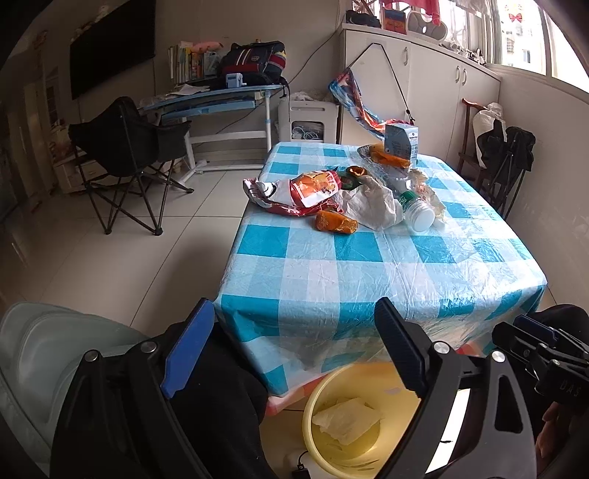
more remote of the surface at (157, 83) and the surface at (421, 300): the surface at (157, 83)
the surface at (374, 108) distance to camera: 112.2 centimeters
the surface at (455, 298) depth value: 19.1 centimeters
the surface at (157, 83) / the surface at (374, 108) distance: 159.2 centimeters
